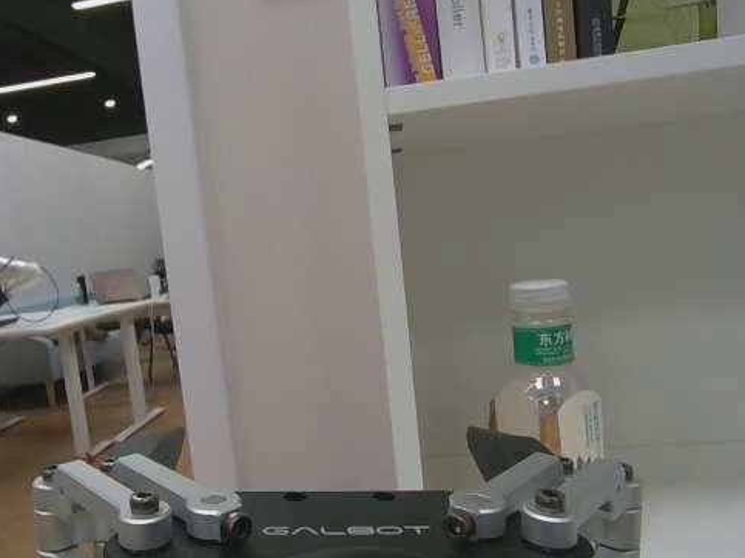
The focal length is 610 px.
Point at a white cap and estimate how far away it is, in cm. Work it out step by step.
Pixel: (548, 295)
Edges: (509, 295), (568, 295)
Size in the image = 568 - 509 = 59 px
Real size ≈ 3.9 cm
Depth = focal length * real size / size in the image = 610 * 3.9 / 59 = 40.3 cm
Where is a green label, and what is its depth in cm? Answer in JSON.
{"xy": [537, 346], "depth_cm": 42.0}
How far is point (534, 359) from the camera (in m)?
0.422
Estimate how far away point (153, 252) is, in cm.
681.0
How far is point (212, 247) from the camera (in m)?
0.692
